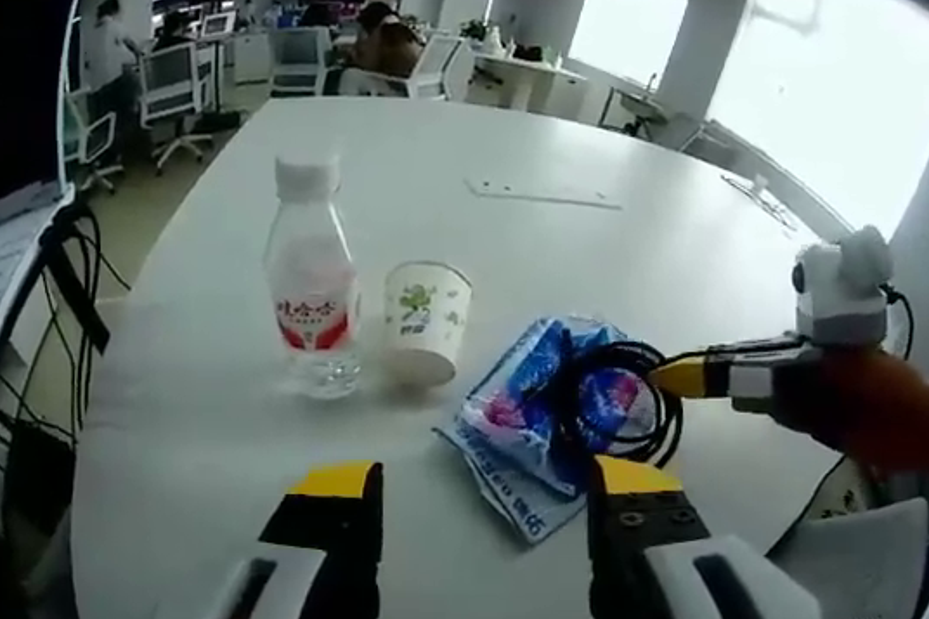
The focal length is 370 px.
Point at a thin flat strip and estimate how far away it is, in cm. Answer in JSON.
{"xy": [545, 193], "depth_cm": 57.9}
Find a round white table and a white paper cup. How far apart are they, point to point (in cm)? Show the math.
Round white table: at (441, 151), depth: about 62.7 cm
White paper cup: at (427, 319), depth: about 24.8 cm
Difference in the image plane: about 29.3 cm
Depth difference = 62.7 - 24.8 = 37.9 cm
Straight-line distance = sqrt(difference in the image plane^2 + depth difference^2) = sqrt(29.3^2 + 37.9^2) = 47.9 cm
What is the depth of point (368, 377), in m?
0.27
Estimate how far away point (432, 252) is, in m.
0.40
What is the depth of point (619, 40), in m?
3.07
